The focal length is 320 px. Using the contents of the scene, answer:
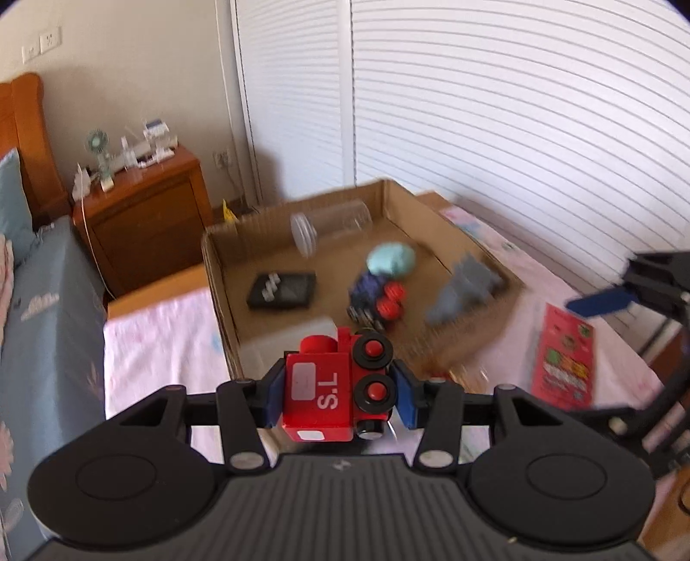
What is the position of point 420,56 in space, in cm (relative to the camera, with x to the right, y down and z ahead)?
(15.2, -44.6, 48.1)

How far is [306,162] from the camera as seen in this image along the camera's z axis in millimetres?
1044

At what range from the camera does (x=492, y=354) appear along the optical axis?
0.959 feet

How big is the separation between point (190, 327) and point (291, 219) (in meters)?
0.172

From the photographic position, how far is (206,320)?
343 millimetres

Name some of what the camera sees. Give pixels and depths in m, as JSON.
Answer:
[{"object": "cardboard box", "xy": [431, 345], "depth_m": 0.225}]

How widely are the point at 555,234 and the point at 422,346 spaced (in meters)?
0.419

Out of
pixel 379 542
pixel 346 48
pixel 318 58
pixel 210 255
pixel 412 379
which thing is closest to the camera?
pixel 379 542

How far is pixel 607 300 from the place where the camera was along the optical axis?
164 mm

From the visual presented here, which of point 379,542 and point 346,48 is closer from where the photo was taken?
point 379,542

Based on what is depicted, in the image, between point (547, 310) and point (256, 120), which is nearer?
point (547, 310)

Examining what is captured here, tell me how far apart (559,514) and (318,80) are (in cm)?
96.3

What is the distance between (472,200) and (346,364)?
552 mm

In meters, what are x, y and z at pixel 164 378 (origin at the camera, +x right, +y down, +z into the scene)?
(-0.183, 0.091, 0.288)

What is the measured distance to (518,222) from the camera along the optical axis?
20.23 inches

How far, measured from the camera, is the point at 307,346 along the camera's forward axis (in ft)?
0.479

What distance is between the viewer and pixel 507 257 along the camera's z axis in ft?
1.288

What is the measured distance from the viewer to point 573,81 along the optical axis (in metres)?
0.295
